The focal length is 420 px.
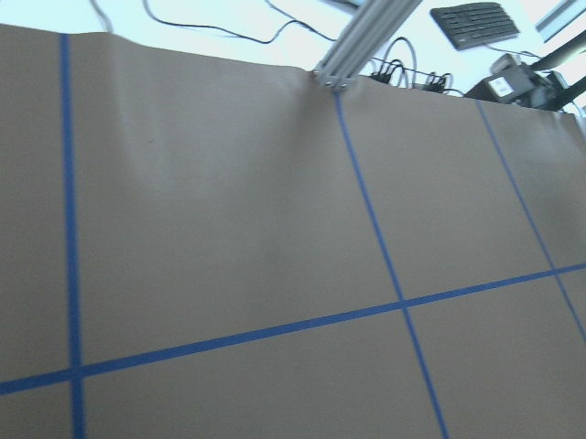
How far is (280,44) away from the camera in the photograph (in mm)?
865

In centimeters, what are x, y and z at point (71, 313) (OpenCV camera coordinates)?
(-20.5, 8.5, 39.3)

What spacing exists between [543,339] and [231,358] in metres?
0.532

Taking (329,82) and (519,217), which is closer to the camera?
(329,82)

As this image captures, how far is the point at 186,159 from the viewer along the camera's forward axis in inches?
20.47

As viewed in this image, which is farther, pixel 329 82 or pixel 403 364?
pixel 329 82

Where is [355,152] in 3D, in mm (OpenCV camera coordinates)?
(98, -109, 667)

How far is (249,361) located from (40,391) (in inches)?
7.53

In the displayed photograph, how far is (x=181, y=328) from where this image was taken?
17.04 inches

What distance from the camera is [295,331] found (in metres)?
0.490

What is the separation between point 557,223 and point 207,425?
0.789 m

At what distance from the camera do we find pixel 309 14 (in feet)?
3.132

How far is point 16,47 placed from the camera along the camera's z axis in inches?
18.86

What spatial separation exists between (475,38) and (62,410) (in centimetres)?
135.9

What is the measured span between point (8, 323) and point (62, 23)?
19.49 inches

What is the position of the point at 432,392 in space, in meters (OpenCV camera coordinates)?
(0.178, 0.219, 0.543)

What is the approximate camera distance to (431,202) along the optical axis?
27.62 inches

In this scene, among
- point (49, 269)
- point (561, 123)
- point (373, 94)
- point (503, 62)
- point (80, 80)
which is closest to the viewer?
point (49, 269)

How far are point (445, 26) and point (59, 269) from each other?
3.929ft

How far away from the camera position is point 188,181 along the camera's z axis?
1.670 ft

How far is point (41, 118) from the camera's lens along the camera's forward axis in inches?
18.02

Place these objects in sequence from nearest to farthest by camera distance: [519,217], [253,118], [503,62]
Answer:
1. [253,118]
2. [519,217]
3. [503,62]

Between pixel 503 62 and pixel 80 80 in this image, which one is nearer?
pixel 80 80
